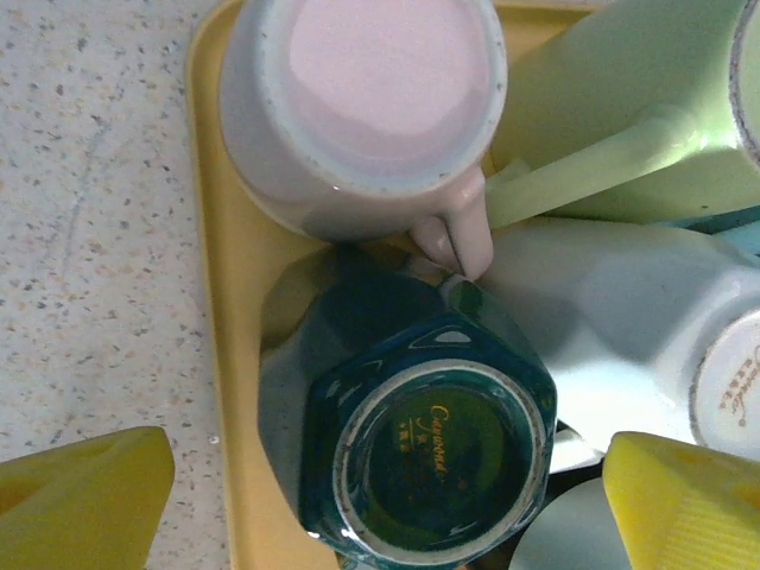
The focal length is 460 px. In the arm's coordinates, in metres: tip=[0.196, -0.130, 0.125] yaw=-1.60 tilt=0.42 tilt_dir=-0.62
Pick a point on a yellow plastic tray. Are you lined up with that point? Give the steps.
Yellow plastic tray: at (226, 356)
Spot straight below the gripper: (383, 448)
Error right in the image ≈ -0.042 m
Error up in the image ≈ -0.008 m, ignoring height (the point only appears above the landing spot because of the viewpoint)
Image right, in the arm's axes = (cos(yaw), sin(yaw)) = (cos(-1.60), sin(-1.60)) = (-0.029, -1.000)
Image up, in the arm's axes = (-sin(yaw), cos(yaw)) = (1.000, -0.029)
Move = error right × image right + error up × image up = -0.042 × (-0.029, -1.000) + (-0.008) × (1.000, -0.029) = (-0.007, 0.042) m
New position = tip + move = (0.196, -0.130) + (-0.007, 0.042) = (0.189, -0.088) m
Length of the move = √((-0.007)² + 0.042²) = 0.043 m
Lined up (within 0.02 m)? 0.043 ≥ 0.02, so no
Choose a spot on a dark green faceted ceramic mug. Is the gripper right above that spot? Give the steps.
Dark green faceted ceramic mug: at (428, 451)
Spot straight below the gripper: (383, 448)
Error right in the image ≈ 0.010 m
Error up in the image ≈ -0.002 m
Image right, in the arm's axes = (cos(yaw), sin(yaw)) = (cos(-1.60), sin(-1.60)) = (-0.029, -1.000)
Image up, in the arm's axes = (-sin(yaw), cos(yaw)) = (1.000, -0.029)
Move = error right × image right + error up × image up = 0.010 × (-0.029, -1.000) + (-0.002) × (1.000, -0.029) = (-0.002, -0.010) m
New position = tip + move = (0.196, -0.130) + (-0.002, -0.010) = (0.194, -0.140) m
Length of the move = √((-0.002)² + (-0.010)²) = 0.010 m
Lined up (within 0.02 m)? 0.010 < 0.02, so yes
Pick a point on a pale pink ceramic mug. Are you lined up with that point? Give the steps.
Pale pink ceramic mug: at (356, 95)
Spot straight below the gripper: (383, 448)
Error right in the image ≈ -0.004 m
Error up in the image ≈ 0.072 m
Image right, in the arm's axes = (cos(yaw), sin(yaw)) = (cos(-1.60), sin(-1.60)) = (-0.029, -1.000)
Image up, in the arm's axes = (-sin(yaw), cos(yaw)) = (1.000, -0.029)
Move = error right × image right + error up × image up = -0.004 × (-0.029, -1.000) + 0.072 × (1.000, -0.029) = (0.072, 0.002) m
New position = tip + move = (0.196, -0.130) + (0.072, 0.002) = (0.268, -0.128) m
Length of the move = √(0.072² + 0.002²) = 0.072 m
Lined up (within 0.02 m)? 0.072 ≥ 0.02, so no
